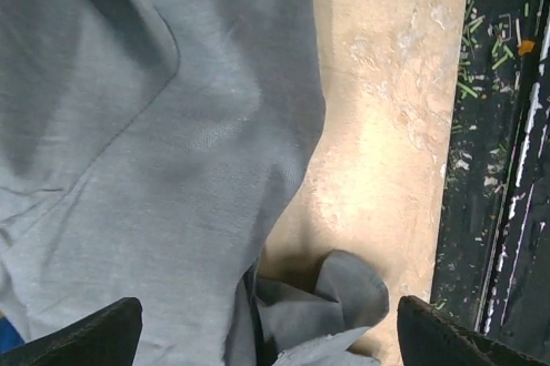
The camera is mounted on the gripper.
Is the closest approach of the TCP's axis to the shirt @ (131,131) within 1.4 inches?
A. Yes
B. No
B
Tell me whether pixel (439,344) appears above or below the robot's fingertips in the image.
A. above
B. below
B
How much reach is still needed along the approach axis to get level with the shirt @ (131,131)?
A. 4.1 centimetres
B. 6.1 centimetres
B
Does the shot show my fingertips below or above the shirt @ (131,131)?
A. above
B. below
B
